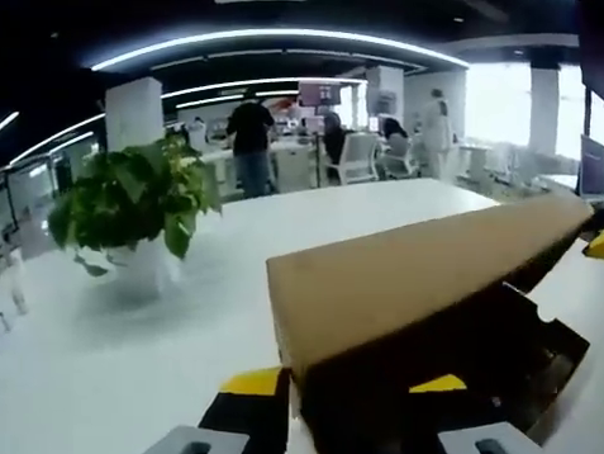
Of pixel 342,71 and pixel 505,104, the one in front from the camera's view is pixel 505,104.
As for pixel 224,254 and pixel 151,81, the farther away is pixel 151,81.
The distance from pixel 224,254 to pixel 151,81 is 5.43m.
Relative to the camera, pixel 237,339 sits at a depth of 0.36m.
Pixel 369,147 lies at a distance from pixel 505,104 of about 3.50m.
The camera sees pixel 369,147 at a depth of 2.75m.
